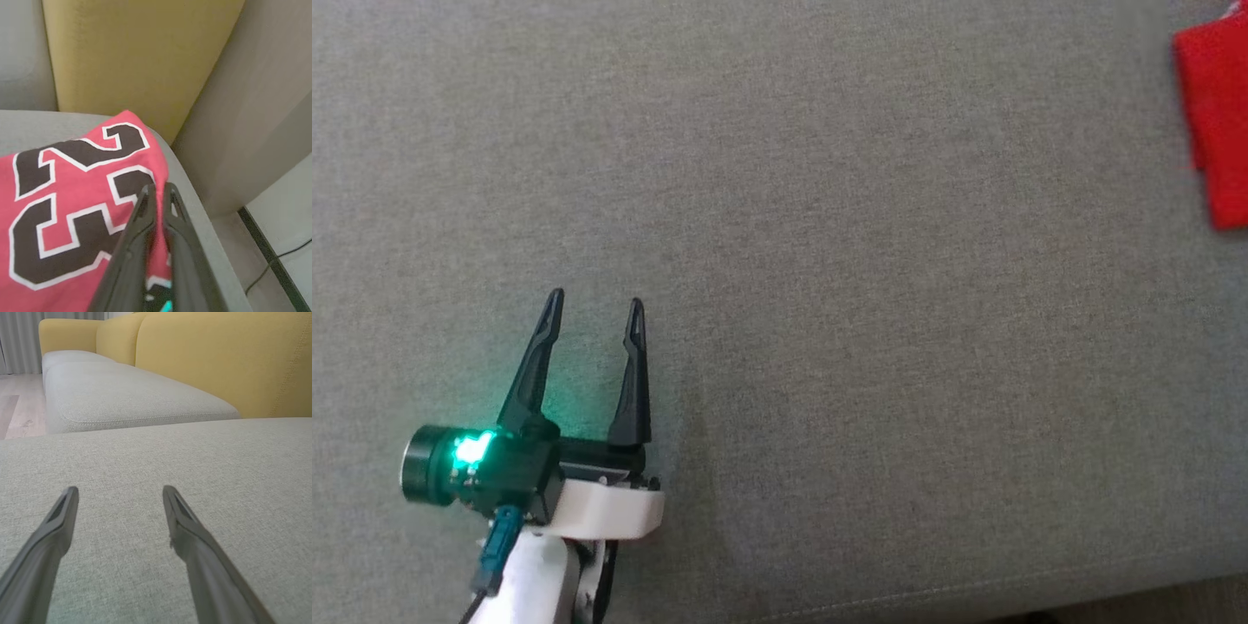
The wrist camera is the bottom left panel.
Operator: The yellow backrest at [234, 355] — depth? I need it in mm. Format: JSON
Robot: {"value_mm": 745}
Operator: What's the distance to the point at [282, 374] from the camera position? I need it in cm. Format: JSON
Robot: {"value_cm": 63.3}
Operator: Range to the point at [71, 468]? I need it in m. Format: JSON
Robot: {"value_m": 0.211}
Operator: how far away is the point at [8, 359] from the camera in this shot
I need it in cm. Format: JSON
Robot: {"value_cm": 268.7}
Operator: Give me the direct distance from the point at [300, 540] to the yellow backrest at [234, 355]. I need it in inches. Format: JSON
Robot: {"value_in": 28.7}
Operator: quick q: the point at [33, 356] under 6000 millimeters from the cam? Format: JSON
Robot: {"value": true}
